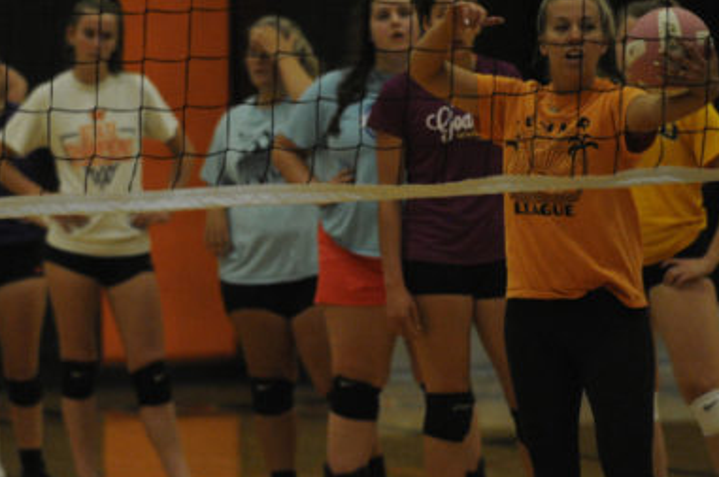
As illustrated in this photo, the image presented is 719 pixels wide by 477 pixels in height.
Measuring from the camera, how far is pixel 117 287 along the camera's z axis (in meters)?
13.4

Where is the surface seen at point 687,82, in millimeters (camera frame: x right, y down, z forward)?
(710, -339, 8361)

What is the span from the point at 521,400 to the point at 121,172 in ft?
17.8

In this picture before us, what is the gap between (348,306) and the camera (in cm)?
1165

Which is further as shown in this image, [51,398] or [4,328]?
[51,398]

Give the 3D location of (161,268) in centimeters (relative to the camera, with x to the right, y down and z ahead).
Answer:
(-121, 19, 2364)

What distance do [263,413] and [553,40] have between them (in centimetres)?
470

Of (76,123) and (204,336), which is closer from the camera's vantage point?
(76,123)

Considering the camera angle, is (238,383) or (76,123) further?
(238,383)

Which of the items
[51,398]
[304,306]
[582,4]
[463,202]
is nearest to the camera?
[582,4]

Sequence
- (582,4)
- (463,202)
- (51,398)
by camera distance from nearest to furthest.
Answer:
(582,4) → (463,202) → (51,398)

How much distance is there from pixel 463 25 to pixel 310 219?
14.6 feet

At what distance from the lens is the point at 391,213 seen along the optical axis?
1058cm

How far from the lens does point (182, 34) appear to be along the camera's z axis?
23.3 metres

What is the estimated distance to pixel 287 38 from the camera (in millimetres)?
13056

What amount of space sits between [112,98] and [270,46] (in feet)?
3.24

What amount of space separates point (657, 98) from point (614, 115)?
0.26 metres

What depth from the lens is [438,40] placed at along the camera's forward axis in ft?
28.8

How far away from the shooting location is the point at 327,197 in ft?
30.7

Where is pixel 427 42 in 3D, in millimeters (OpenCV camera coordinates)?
(154, -445, 8753)

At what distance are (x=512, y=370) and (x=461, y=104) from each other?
2.40 feet

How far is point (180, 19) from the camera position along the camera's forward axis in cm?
2341

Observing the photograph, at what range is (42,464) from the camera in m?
14.7
